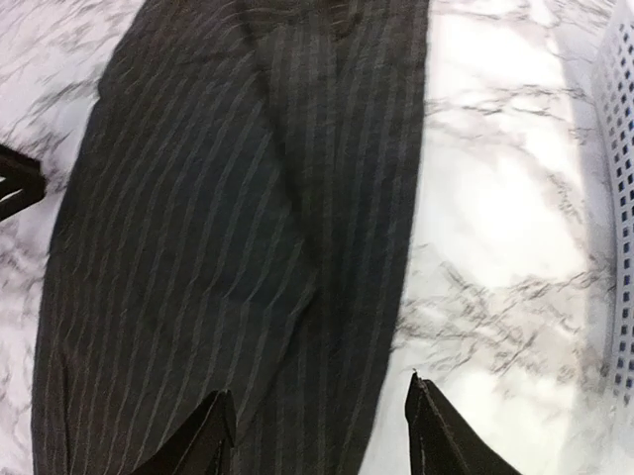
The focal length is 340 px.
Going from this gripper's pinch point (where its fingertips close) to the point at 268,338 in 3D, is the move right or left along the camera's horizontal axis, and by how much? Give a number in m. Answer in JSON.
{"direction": "left", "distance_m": 0.022}

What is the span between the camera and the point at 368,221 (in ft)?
0.59

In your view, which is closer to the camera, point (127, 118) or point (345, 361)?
point (345, 361)

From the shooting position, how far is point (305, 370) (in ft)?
0.54

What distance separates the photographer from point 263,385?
16.6cm

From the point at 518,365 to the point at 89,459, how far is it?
0.933 feet

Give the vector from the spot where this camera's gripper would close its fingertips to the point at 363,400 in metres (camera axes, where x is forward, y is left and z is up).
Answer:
(0.069, -0.027, -0.034)

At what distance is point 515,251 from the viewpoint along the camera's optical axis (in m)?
0.18

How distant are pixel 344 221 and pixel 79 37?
32.8 cm

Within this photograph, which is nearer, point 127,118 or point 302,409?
point 302,409

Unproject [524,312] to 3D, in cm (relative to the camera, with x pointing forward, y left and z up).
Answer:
(17.4, -13.0, -4.7)

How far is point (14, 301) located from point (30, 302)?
0.076 ft

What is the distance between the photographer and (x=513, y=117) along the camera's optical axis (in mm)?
199

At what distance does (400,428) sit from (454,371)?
0.147ft

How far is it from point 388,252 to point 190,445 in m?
0.14

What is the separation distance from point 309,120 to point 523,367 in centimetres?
19.8

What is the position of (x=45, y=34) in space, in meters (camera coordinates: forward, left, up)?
(0.266, 0.308, 0.234)

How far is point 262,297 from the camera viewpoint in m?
0.17

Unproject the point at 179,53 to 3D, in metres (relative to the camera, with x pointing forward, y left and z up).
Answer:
(0.202, 0.089, 0.125)

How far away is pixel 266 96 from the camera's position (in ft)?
0.63

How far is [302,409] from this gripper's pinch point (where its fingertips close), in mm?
79

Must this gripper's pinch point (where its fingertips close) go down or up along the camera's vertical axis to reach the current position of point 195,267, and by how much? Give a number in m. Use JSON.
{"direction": "up", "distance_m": 0.034}

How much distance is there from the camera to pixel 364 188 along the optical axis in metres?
0.18

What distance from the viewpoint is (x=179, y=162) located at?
0.616ft

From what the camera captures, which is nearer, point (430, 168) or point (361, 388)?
point (361, 388)
